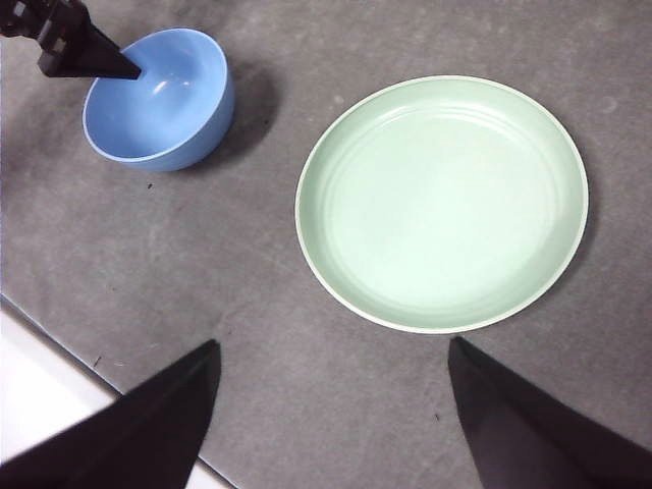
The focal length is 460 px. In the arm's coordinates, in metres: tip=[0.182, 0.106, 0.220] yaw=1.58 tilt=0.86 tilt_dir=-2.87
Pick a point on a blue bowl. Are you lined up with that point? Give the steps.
Blue bowl: at (159, 121)
Where the gripper would land if it went straight down: (423, 419)
Offset right in the image ≈ -0.229 m
Offset up in the image ≈ 0.273 m
Image right, in the arm's axes = (cos(yaw), sin(yaw)) = (cos(1.58), sin(1.58)) = (-0.009, 1.000)
Image up, in the arm's axes = (-sin(yaw), cos(yaw)) = (-1.000, -0.009)
Move = offset right × image right + offset up × image up = -0.229 × (-0.009, 1.000) + 0.273 × (-1.000, -0.009) = (-0.271, -0.231) m
Target = tip + move = (0.182, 0.106) + (-0.271, -0.231) = (-0.089, -0.125) m
Distance to move = √((-0.271)² + (-0.231)²) = 0.356 m
Lined up (within 0.02 m)? 0.356 ≥ 0.02, so no
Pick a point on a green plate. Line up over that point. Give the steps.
Green plate: at (442, 194)
Where the gripper would land if it went straight down: (423, 419)
Offset right in the image ≈ 0.028 m
Offset up in the image ≈ 0.160 m
Image right, in the arm's axes = (cos(yaw), sin(yaw)) = (cos(1.58), sin(1.58)) = (-0.009, 1.000)
Image up, in the arm's axes = (-sin(yaw), cos(yaw)) = (-1.000, -0.009)
Move = offset right × image right + offset up × image up = 0.028 × (-0.009, 1.000) + 0.160 × (-1.000, -0.009) = (-0.160, 0.027) m
Target = tip + move = (0.182, 0.106) + (-0.160, 0.027) = (0.022, 0.133) m
Distance to move = √((-0.160)² + 0.027²) = 0.162 m
Lined up already (within 0.02 m)? 0.162 ≥ 0.02, so no
